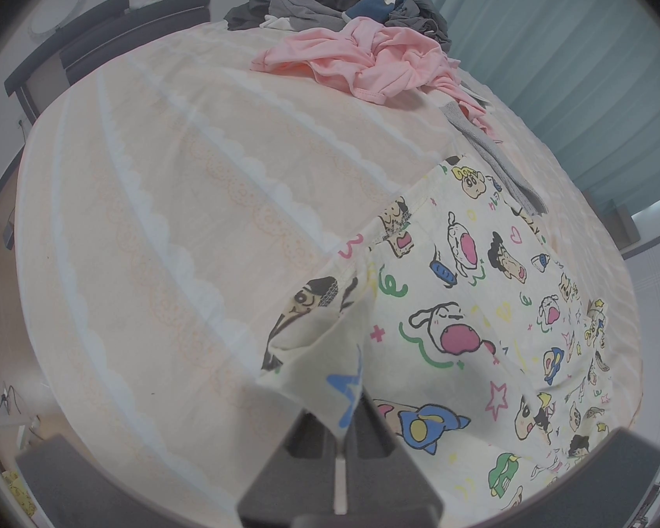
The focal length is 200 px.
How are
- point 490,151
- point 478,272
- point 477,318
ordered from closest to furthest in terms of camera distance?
point 477,318
point 478,272
point 490,151

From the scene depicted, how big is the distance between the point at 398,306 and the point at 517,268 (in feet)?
0.537

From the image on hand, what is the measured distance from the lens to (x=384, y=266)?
0.391 feet

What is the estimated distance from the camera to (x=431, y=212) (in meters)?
0.152

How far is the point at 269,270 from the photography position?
0.372ft

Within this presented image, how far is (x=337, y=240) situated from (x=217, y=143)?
0.126m

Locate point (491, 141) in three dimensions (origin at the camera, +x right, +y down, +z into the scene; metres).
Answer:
(0.258, -0.204, 0.242)

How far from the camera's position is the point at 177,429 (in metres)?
0.070

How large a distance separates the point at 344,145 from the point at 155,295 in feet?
0.590

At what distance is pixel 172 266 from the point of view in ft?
0.328

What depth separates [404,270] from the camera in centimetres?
12.1

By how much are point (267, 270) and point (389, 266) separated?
0.238 feet

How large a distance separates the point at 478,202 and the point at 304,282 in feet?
0.645

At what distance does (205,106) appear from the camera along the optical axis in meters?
0.153

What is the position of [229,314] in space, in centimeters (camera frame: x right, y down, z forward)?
(-5.4, 2.6, 10.0)

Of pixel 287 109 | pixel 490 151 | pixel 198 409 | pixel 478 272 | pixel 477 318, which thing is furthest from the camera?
pixel 490 151

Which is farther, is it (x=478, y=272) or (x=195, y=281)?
(x=478, y=272)

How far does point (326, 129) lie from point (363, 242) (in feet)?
0.405

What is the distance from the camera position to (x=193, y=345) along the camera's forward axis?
0.089 metres

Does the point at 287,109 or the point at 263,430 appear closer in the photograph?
the point at 263,430

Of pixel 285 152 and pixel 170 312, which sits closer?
pixel 170 312

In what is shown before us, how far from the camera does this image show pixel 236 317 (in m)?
0.100

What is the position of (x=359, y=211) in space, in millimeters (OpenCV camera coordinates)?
(21, -38, 141)
